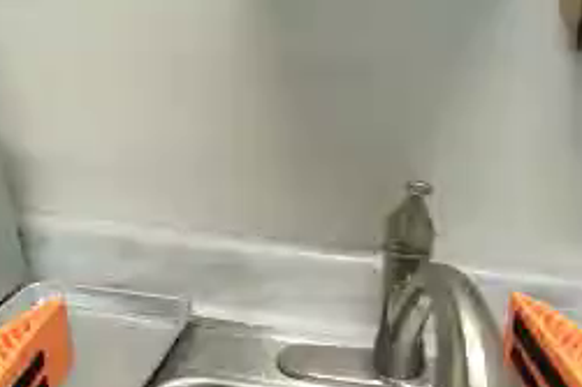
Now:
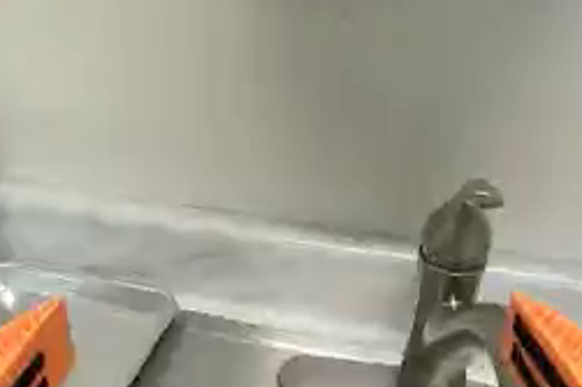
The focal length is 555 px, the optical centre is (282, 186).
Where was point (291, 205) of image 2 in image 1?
[285, 224]
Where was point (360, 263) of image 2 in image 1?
[341, 268]
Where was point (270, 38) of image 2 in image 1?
[268, 94]
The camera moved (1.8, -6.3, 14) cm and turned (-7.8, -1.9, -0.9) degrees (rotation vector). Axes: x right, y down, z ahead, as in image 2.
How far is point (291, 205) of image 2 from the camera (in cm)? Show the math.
Match in image 1: (285, 224)
Lens distortion: small
Corrected for the turn = (285, 224) rotated by (7.8, 1.9, 0.9) degrees = (303, 149)
Shift in y = 149 − 205 = -56 px
Pixels from centre = 149 − 186 = -37 px
Depth = (focal length × move down − pixels from centre × move ahead) / shift = (555 × (-6.3) − (-37) × 14) / (-56) = (-3496.5 − (-518)) / (-56) = -2978.5 / (-56) = 53.2 cm
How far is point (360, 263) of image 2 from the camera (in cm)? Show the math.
Match in image 1: (341, 268)
Lens distortion: small
Corrected for the turn = (341, 268) rotated by (7.8, 1.9, 0.9) degrees = (358, 193)
Shift in y = 193 − 263 = -70 px
Pixels from centre = 193 − 186 = 7 px
Depth = (focal length × move down − pixels from centre × move ahead) / shift = (555 × (-6.3) − 7 × 14) / (-70) = (-3496.5 − 98) / (-70) = -3594.5 / (-70) = 51.4 cm
